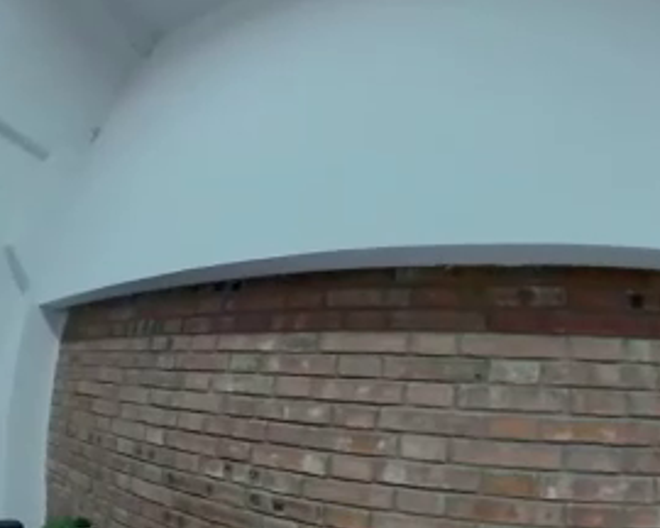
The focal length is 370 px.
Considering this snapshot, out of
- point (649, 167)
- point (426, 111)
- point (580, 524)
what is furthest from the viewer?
point (426, 111)

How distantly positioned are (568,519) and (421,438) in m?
0.344

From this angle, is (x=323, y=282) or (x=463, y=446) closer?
(x=463, y=446)

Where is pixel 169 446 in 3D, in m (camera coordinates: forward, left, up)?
(1.068, 0.509, -0.492)

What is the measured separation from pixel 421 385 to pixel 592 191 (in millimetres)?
530

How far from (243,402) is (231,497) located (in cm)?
24.7

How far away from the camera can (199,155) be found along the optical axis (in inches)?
52.44

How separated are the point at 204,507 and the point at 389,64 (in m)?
1.297

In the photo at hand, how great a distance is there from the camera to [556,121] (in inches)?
28.28

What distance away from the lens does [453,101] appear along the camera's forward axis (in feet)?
2.891

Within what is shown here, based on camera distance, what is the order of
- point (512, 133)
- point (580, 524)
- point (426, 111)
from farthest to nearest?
point (426, 111), point (512, 133), point (580, 524)

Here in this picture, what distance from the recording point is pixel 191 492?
3.137 feet

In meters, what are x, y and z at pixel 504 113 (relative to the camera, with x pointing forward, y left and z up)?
(0.791, -0.358, 0.362)

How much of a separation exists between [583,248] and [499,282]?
21.2 cm

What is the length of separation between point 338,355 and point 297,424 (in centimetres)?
19.2

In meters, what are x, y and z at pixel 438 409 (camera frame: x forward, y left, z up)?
(0.696, -0.208, -0.293)

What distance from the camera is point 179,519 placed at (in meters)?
0.947

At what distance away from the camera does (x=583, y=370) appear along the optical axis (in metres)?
0.576

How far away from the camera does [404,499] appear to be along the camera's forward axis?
0.647 meters

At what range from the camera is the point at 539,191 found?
0.658m

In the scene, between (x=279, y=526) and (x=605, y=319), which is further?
(x=279, y=526)

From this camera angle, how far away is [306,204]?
94.5 centimetres

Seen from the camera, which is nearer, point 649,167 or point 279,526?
point 649,167
